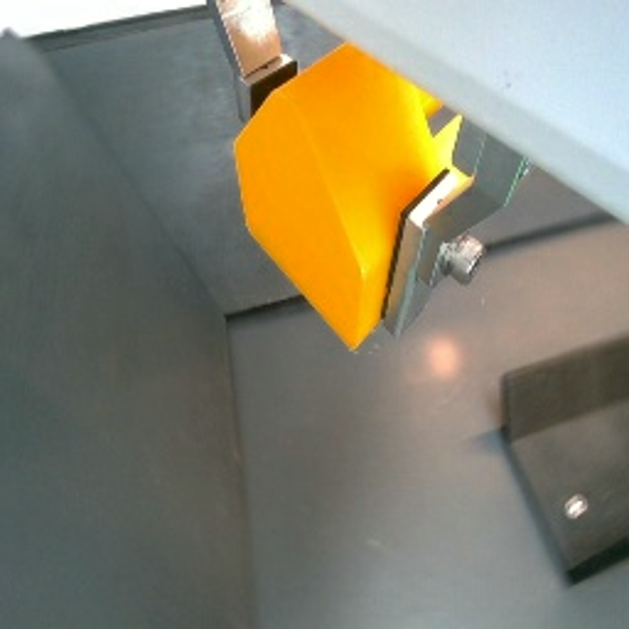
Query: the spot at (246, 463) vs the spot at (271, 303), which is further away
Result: the spot at (271, 303)
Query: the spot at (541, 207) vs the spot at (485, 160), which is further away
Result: the spot at (541, 207)
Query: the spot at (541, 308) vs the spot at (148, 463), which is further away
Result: the spot at (541, 308)
